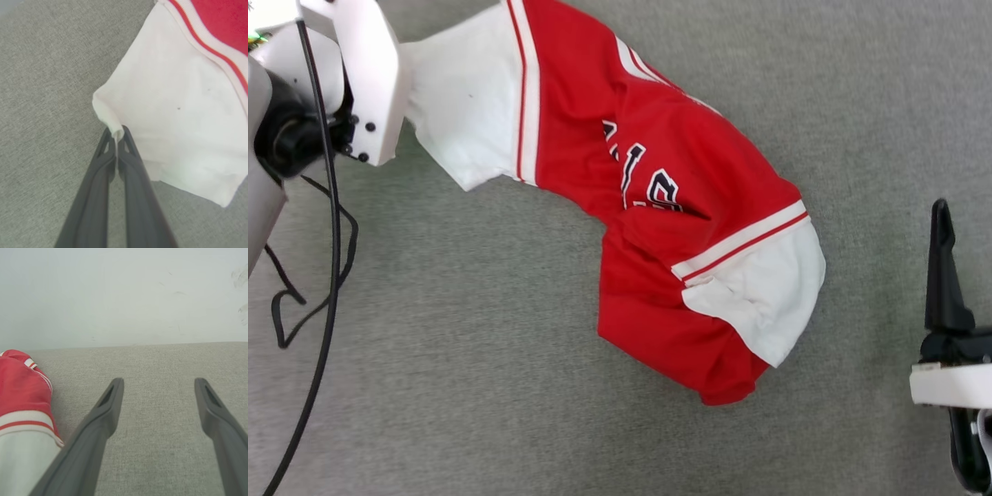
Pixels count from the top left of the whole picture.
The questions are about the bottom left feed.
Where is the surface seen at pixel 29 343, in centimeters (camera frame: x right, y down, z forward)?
(-29.4, -9.1, 62.7)

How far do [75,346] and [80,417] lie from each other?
0.434 m

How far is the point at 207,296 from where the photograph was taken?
479 mm

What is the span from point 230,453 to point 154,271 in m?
0.504

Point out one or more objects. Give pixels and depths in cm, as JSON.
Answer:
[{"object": "white wall", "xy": [159, 290], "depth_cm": 49.0}]

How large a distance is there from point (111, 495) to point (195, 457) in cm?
7.9

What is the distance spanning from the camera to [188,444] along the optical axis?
0.554 feet

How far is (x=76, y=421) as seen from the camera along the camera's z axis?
0.698 ft

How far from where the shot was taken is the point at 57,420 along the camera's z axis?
0.219 meters

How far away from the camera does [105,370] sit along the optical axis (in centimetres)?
29.8

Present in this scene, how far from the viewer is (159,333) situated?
1.831ft

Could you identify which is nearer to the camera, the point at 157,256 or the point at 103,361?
the point at 103,361

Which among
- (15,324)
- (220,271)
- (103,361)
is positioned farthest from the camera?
(15,324)

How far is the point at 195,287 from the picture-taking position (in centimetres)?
47.1

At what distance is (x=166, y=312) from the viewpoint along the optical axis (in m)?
0.518

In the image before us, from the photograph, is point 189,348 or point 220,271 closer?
point 189,348

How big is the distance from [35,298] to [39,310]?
1.24 inches

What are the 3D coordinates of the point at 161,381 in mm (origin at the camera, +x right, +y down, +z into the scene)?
(55, 13, 256)
